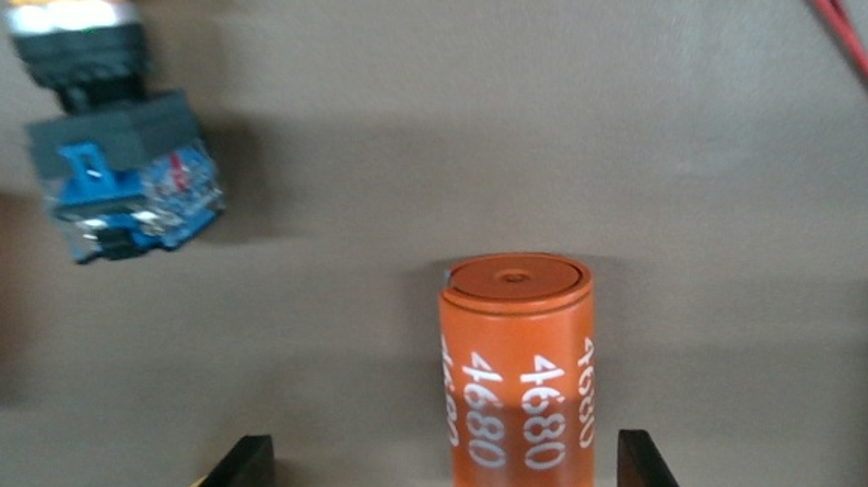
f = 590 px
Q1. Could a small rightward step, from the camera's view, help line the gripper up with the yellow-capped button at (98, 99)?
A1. No

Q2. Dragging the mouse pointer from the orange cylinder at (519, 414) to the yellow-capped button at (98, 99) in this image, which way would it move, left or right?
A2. Left

